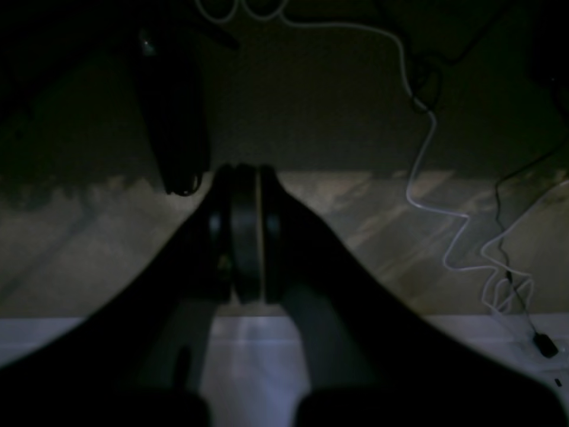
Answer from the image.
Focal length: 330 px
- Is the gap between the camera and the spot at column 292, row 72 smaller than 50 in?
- yes
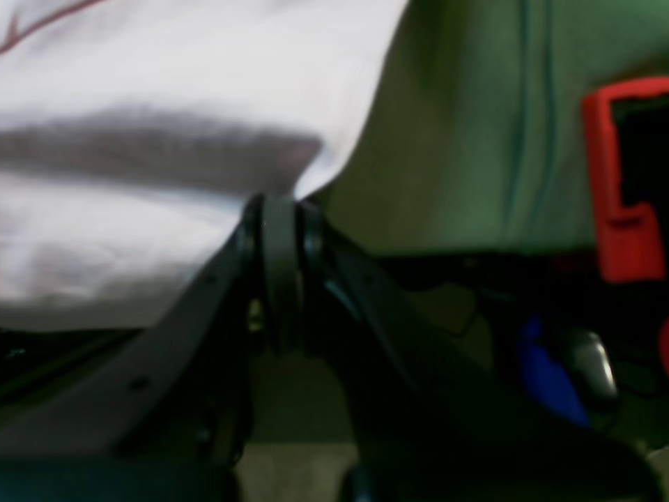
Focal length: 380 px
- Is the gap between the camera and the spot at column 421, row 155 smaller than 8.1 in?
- yes
